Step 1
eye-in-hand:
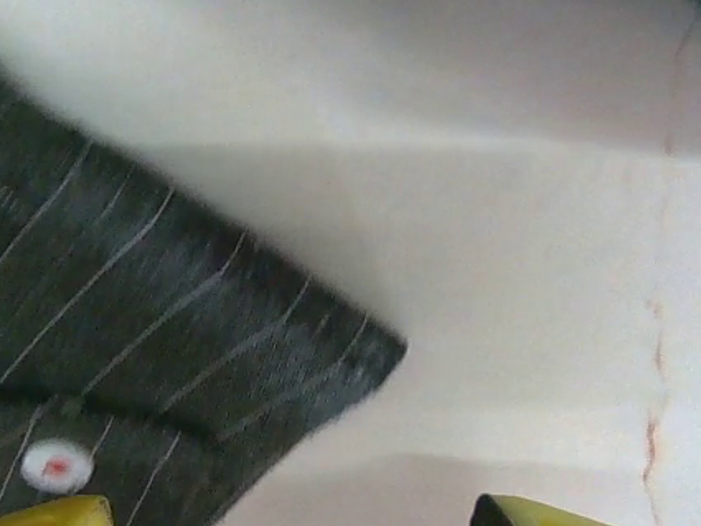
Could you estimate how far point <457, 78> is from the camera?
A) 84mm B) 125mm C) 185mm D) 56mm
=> A
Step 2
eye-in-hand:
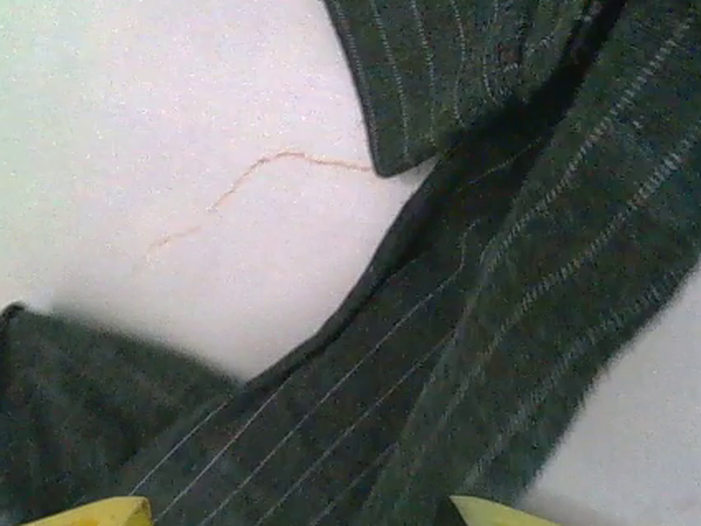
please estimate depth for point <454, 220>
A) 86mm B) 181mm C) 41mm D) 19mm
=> B
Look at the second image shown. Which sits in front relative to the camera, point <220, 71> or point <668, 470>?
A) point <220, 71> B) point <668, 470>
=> B
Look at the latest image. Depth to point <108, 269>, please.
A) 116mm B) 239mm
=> B
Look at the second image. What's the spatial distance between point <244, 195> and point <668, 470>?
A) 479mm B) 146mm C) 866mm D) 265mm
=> B
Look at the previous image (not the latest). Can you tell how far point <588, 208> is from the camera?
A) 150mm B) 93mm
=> B
